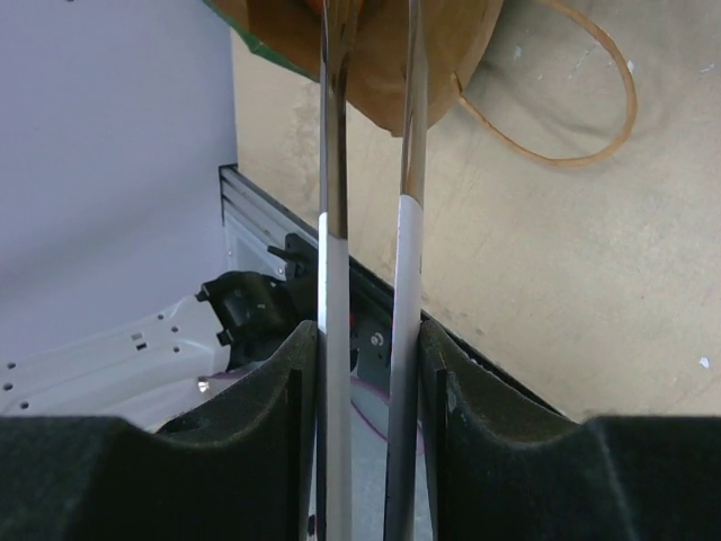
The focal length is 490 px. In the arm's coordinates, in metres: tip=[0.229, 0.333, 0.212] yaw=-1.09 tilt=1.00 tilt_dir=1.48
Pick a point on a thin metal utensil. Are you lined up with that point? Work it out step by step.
Thin metal utensil: pixel (407, 301)
Going straight down, the gripper lands at: (667, 214)
Offset right in the picture ≈ 0.016 m (as if seen from straight overhead; perspective puts the point's pixel left of the landing spot)
Offset up in the picture ≈ 0.015 m (as if seen from straight overhead; perspective puts the point's pixel below the landing spot)
Picture right, in the arm's axes = (cos(yaw), sin(yaw)) = (cos(-1.09), sin(-1.09)) = (0.462, -0.887)
Picture up, in the arm's axes = (-sin(yaw), cos(yaw)) = (0.887, 0.462)
Move = offset right × picture right + offset up × picture up = 0.016 × (0.462, -0.887) + 0.015 × (0.887, 0.462) = (0.021, -0.007) m
Target = tip + move = (0.229, 0.333) + (0.021, -0.007) = (0.250, 0.326) m
Length of the move = √(0.021² + (-0.007)²) = 0.022 m
Lined up (within 0.02 m)? 0.022 ≥ 0.02, so no
